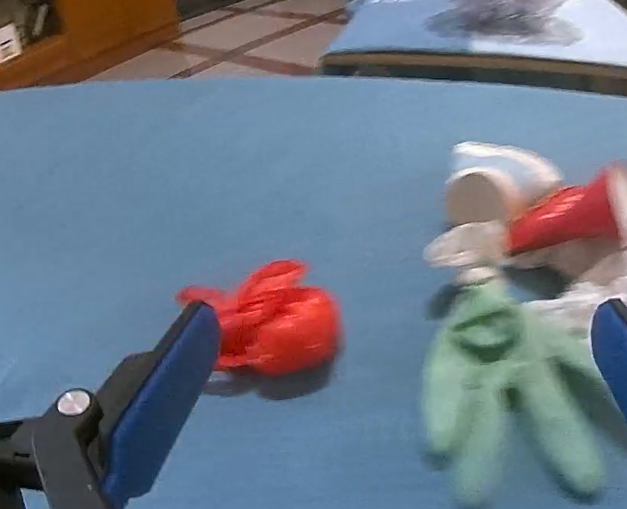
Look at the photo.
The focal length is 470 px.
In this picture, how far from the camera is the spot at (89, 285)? 33.1 cm, roughly.
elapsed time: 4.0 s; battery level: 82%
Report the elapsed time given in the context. 4.0 s
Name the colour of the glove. The glove is light green.
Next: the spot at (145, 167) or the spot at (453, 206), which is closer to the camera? It looks like the spot at (453, 206) is nearer.
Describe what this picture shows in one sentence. A gripper with blue pads is over a blue surface holding a knotted red bag, a green glove, paper cups and some crumpled white material.
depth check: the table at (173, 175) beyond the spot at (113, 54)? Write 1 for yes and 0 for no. 0
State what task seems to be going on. The gripper seems to be picking up or sorting discarded items on a table.
